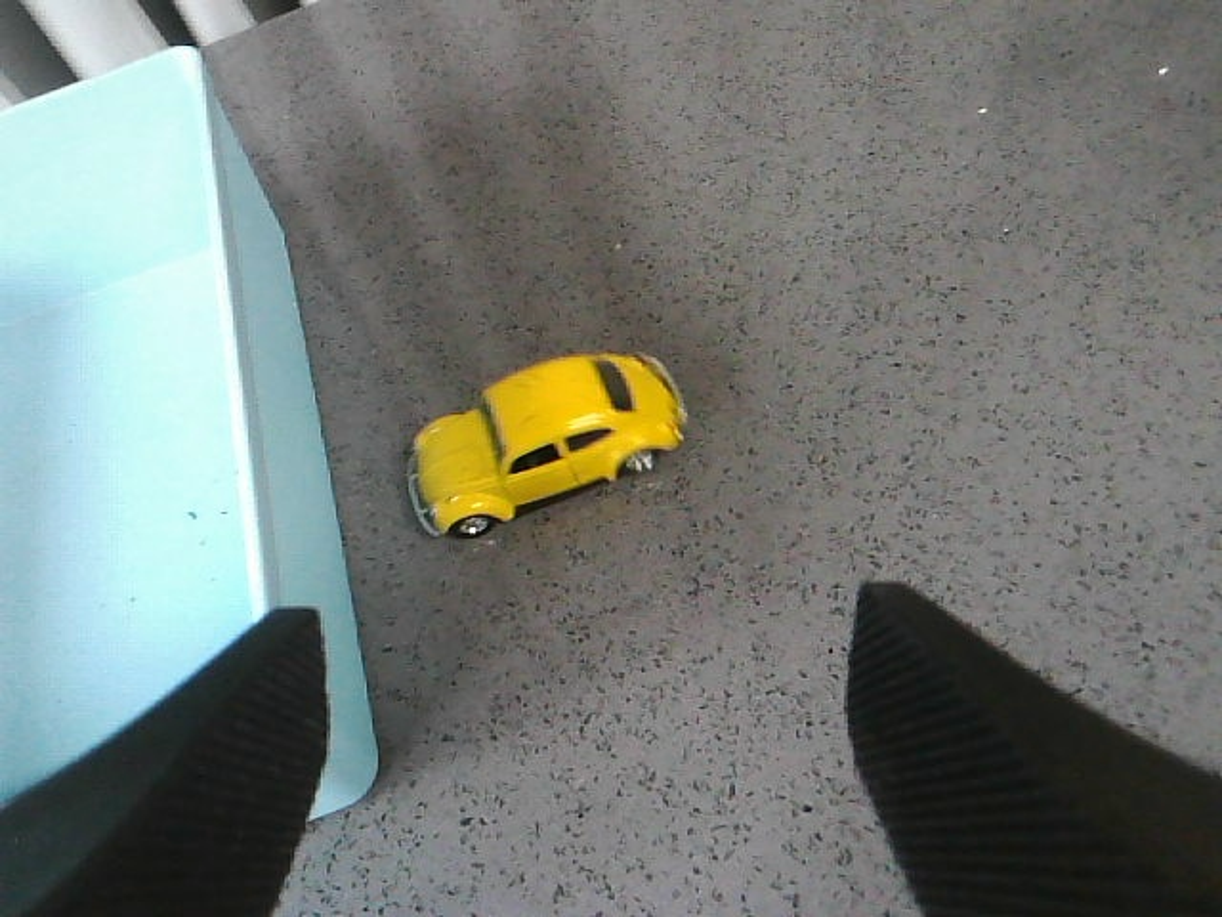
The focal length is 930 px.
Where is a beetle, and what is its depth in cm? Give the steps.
Pixel: (548, 444)
Opposite edges: (516, 371), (562, 494)
Size in pixels = √((562 − 516)² + (494 − 371)²) = 131 px
Actual size ≈ 5.0 cm
Distance = focal length × actual size / size in pixels = 930 × 5.0 / 131 = 35.5 cm
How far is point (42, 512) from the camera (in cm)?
40.9
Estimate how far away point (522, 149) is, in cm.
49.5
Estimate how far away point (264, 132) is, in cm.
54.3
